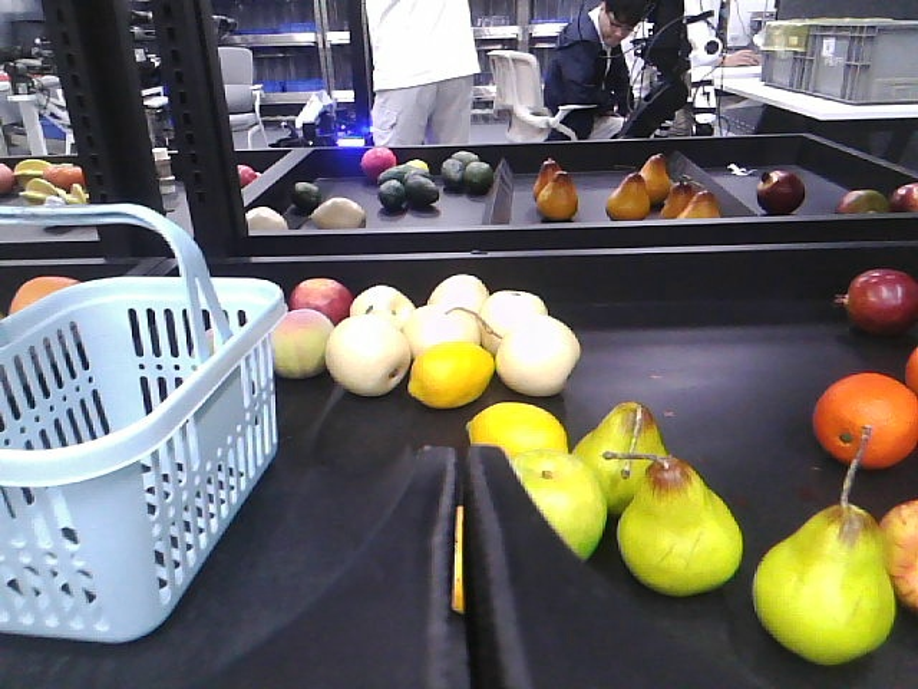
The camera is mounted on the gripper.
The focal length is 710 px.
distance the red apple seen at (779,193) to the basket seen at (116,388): 1092 mm
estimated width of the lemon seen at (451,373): 82 mm
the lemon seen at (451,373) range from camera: 675 mm
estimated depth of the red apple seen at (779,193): 1243 mm
